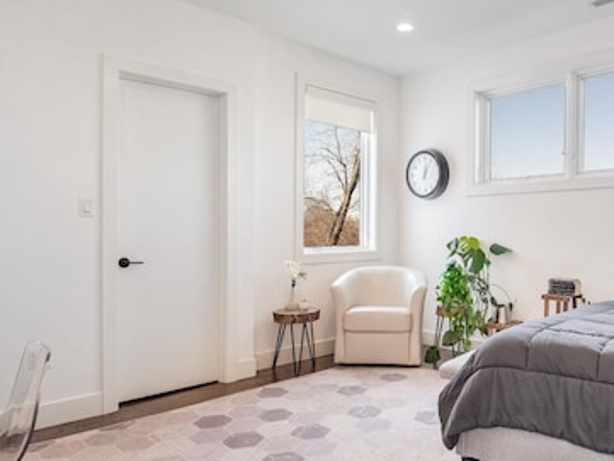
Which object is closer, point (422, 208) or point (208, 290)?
point (208, 290)

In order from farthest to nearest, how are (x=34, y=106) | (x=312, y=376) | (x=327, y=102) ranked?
(x=327, y=102), (x=312, y=376), (x=34, y=106)

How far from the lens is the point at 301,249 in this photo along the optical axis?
4.57 m

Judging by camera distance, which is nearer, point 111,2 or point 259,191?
point 111,2

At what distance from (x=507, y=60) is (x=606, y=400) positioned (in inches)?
134

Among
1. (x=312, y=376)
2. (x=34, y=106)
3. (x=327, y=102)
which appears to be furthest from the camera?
(x=327, y=102)

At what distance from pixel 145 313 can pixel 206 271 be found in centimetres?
54

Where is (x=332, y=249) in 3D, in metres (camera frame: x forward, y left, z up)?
(4.92, -0.27, -0.19)

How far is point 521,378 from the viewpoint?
6.30 ft

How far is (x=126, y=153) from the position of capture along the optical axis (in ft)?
12.3

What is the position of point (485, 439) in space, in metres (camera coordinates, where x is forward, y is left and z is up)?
(2.06, -0.77, -0.91)

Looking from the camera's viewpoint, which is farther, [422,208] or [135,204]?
[422,208]

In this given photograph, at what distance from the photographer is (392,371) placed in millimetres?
4046

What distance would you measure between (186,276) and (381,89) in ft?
8.77

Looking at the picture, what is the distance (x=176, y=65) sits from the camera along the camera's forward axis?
3.84 meters

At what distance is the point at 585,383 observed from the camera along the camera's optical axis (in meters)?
1.72

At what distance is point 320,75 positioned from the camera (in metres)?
4.69

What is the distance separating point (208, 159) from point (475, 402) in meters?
2.83

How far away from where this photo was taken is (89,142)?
11.5ft

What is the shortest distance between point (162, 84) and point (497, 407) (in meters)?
3.12

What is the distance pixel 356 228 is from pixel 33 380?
3678 millimetres

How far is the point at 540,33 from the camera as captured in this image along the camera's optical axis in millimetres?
3903

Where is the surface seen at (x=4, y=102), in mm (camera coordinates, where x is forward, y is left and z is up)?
(3246, 1662, 709)
